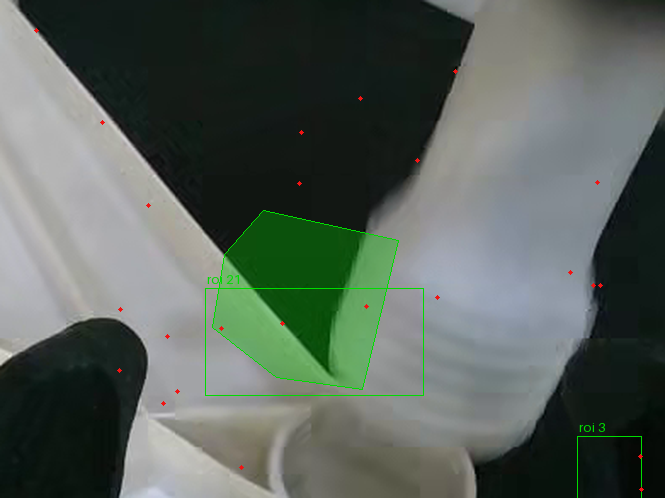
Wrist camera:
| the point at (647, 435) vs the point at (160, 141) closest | the point at (647, 435) |
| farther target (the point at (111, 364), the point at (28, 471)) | the point at (111, 364) |
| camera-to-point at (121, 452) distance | 8.5 cm |
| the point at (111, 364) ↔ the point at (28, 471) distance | 2.2 cm |
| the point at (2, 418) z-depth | 6.6 cm |
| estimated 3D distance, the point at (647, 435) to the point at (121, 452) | 6.4 cm |
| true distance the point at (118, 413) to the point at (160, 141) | 30.6 cm |
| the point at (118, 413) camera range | 8.4 cm |
